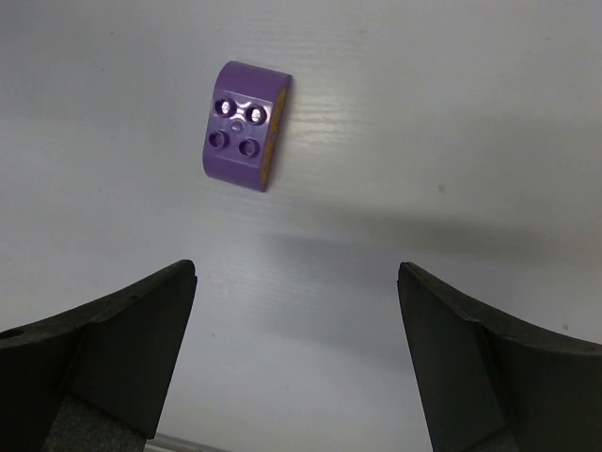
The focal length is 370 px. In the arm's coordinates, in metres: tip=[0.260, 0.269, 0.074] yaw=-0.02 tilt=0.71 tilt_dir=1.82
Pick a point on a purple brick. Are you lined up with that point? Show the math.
Purple brick: pixel (246, 124)
Where the gripper would land if lowered straight down: (323, 238)
Gap right in the picture ≈ -0.034 m
Gap up in the picture ≈ 0.060 m
Picture right, in the arm's axes = (cos(yaw), sin(yaw)) = (cos(-0.02), sin(-0.02)) = (1.000, -0.020)
Picture up, in the arm's axes = (-sin(yaw), cos(yaw)) = (0.020, 1.000)
Move = gap right × picture right + gap up × picture up = -0.034 × (1.000, -0.020) + 0.060 × (0.020, 1.000) = (-0.033, 0.061) m
Goal = tip + move = (0.260, 0.269) + (-0.033, 0.061) = (0.227, 0.330) m
Length of the move = √((-0.033)² + 0.061²) = 0.069 m
Lined up (within 0.02 m)? 0.069 ≥ 0.02, so no
